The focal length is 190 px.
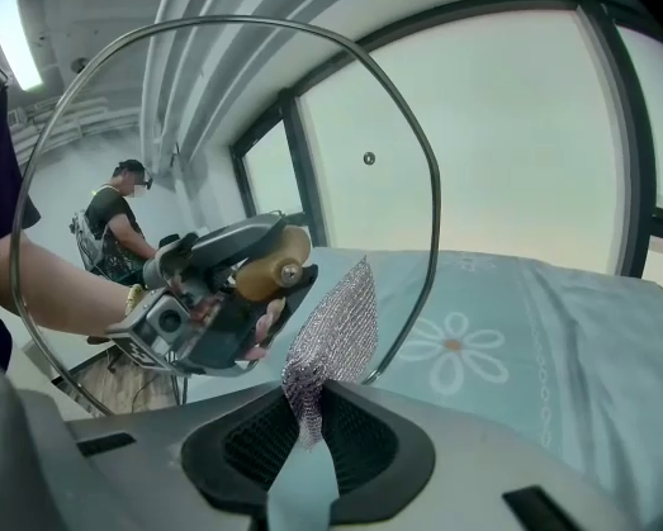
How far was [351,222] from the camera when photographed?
123.3 cm

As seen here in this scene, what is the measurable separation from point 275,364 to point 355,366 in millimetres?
179

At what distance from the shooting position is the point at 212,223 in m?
1.987

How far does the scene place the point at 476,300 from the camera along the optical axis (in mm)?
311

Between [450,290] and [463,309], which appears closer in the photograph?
[463,309]

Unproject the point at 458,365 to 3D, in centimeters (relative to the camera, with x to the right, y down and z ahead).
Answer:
(15.9, 11.7, 19.5)

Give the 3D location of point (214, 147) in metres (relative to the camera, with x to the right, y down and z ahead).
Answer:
(-1.126, -1.220, 1.581)

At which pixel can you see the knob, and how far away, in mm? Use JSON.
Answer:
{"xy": [273, 269], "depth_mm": 129}

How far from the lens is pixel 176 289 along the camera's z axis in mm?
135

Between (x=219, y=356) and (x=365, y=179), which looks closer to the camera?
(x=219, y=356)

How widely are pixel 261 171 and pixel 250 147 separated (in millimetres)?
261

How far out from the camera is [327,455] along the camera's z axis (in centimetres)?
12.5

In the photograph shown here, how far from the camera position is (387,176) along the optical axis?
38.60 inches

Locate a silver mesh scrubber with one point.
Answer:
(332,326)

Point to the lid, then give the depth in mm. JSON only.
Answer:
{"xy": [225, 128], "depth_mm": 1303}

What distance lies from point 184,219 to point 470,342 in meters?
3.081

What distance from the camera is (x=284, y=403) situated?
0.077 metres

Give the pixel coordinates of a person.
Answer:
(118, 226)

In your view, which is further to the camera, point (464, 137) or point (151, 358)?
point (464, 137)

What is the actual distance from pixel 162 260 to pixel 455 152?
1044 mm

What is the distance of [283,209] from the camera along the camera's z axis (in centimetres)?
161.9
